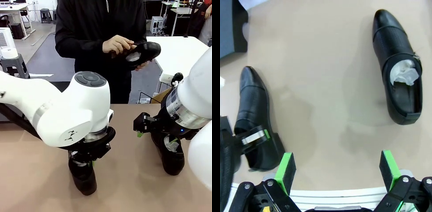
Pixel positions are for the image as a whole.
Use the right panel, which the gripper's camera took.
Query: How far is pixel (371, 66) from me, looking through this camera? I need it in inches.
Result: 14.0
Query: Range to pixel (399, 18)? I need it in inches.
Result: 13.5
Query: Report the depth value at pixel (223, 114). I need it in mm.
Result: 456
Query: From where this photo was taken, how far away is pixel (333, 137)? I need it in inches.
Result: 14.6
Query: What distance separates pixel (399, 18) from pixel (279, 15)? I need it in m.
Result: 0.345
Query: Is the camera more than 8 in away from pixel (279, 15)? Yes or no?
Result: yes
